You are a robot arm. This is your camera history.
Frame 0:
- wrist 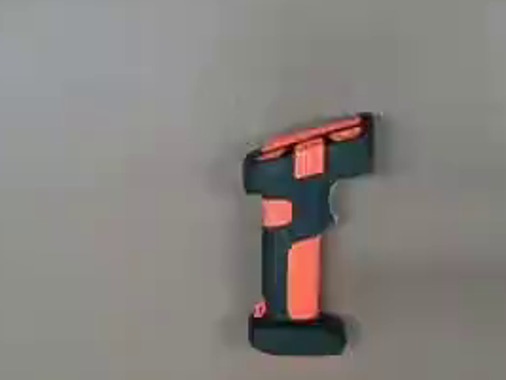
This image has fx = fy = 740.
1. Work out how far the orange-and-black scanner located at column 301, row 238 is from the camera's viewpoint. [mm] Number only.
567
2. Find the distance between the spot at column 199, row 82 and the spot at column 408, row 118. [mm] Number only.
170
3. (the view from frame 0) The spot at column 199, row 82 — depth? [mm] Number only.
597
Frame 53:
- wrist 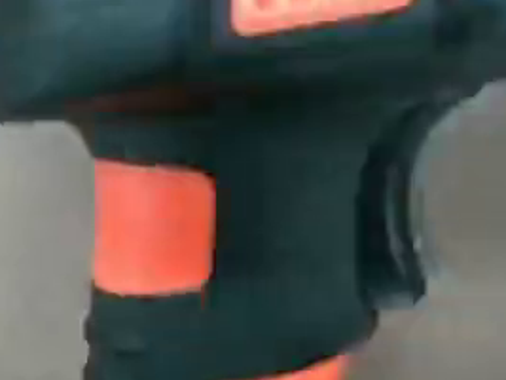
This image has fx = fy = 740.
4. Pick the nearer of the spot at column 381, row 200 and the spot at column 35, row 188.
spot at column 381, row 200
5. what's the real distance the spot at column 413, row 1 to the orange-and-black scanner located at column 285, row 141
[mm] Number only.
27
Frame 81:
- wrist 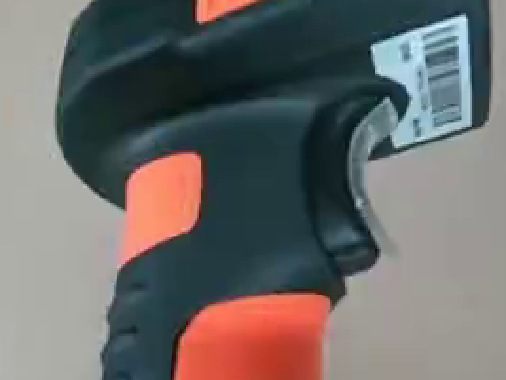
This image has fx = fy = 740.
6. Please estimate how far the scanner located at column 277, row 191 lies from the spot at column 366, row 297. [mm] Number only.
365
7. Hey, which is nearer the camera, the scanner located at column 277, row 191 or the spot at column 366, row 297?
scanner located at column 277, row 191
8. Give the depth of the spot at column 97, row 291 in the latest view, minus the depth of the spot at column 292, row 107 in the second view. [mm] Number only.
506
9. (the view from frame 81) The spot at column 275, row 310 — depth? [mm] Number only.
133
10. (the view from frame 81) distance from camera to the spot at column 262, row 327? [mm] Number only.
132
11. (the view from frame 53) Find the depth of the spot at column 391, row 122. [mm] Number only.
100
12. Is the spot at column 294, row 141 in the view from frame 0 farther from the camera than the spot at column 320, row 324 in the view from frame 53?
yes
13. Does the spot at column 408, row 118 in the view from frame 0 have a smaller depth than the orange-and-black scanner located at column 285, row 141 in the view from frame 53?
no
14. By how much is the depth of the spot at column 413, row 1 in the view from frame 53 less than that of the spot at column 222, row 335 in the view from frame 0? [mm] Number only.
542
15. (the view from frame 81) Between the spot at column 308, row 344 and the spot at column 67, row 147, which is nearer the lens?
spot at column 308, row 344
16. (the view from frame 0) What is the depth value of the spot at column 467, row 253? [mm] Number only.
607
